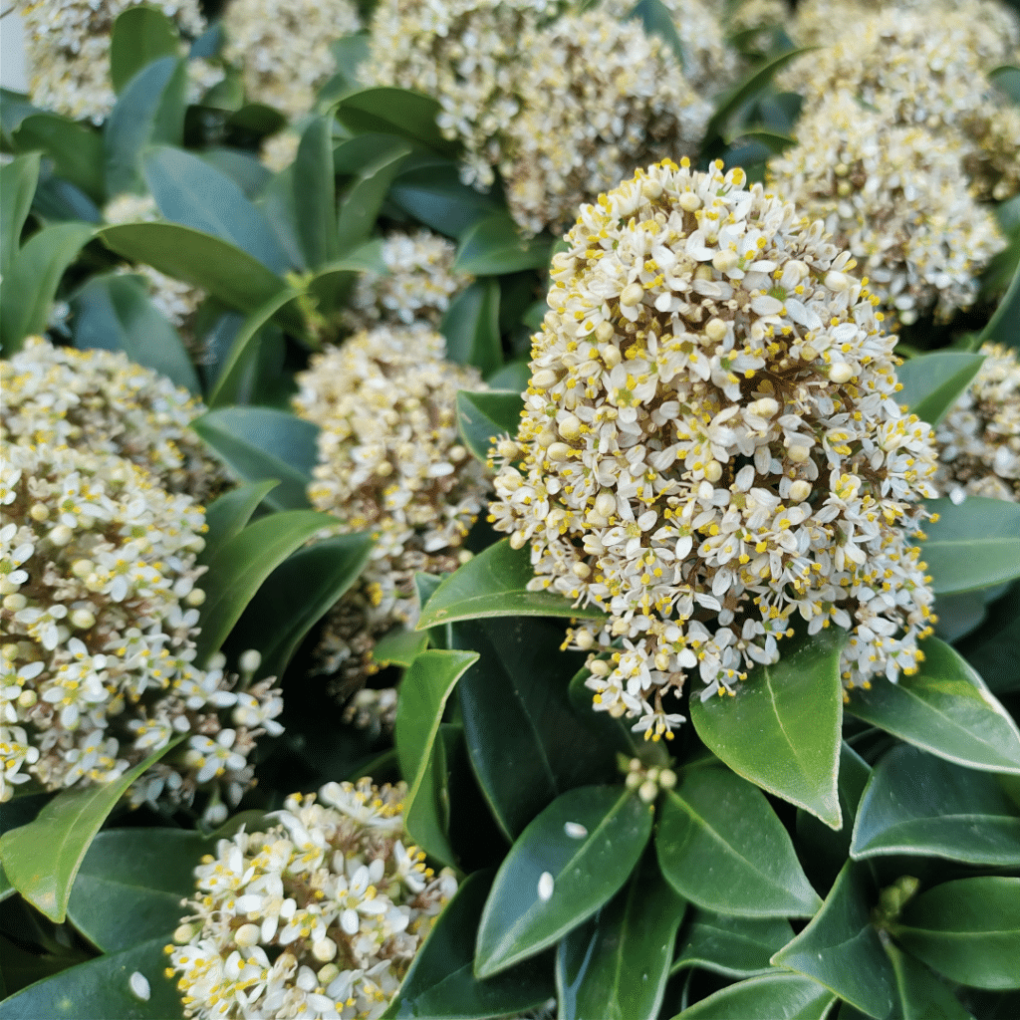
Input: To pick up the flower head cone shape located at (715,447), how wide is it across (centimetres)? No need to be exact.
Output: About 8 cm, judging by the image.
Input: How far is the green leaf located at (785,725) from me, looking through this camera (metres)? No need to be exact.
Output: The green leaf located at (785,725) sits about 0.24 m away.
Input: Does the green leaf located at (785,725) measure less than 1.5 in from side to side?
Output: yes
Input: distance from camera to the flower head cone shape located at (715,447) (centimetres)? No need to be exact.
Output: 23 cm, roughly.
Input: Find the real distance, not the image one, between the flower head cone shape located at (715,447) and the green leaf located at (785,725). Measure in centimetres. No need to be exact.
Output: Just about 5 cm.
